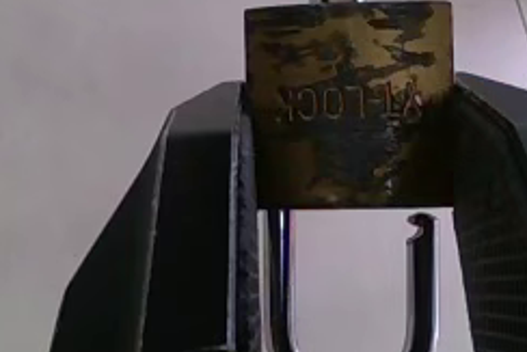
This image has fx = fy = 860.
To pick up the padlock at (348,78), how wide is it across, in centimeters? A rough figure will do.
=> I'd put it at 2 centimeters.
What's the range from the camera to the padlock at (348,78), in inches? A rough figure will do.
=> Around 4 inches.
